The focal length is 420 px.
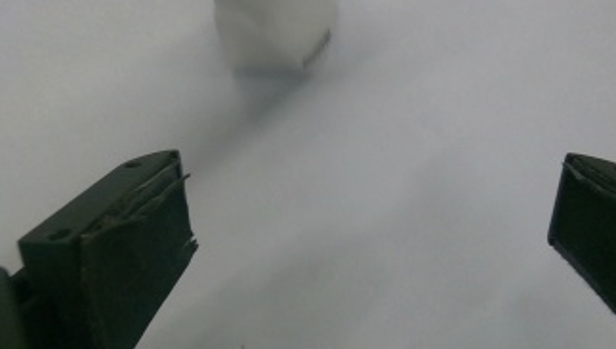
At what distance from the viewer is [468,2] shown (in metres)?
0.21

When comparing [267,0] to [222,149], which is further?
[222,149]

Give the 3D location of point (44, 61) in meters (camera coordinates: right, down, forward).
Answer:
(-0.110, -0.047, 0.183)

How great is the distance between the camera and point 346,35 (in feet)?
0.64

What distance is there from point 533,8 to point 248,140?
0.551ft

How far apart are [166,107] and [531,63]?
16.7 cm

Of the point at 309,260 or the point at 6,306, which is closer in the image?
the point at 6,306

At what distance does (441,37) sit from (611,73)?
0.09 m

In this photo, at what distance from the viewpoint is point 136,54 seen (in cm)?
18.7

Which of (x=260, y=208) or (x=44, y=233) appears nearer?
(x=44, y=233)

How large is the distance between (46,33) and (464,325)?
0.683 ft

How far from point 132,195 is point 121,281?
0.02 meters

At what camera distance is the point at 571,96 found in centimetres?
18.1

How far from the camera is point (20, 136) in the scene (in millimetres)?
164

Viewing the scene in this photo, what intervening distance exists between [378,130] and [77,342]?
128mm

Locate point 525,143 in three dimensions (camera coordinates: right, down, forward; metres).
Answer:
(0.092, -0.013, 0.167)

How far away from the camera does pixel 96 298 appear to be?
0.225 feet

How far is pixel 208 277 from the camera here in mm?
138

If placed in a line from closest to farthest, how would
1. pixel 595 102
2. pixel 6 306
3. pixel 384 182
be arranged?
pixel 6 306
pixel 384 182
pixel 595 102

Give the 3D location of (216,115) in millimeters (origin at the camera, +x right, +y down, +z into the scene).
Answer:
(-36, -24, 171)

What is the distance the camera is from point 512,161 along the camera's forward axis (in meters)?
0.16

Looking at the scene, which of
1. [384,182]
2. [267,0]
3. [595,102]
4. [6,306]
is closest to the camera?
[6,306]

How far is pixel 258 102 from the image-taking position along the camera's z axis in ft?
0.57
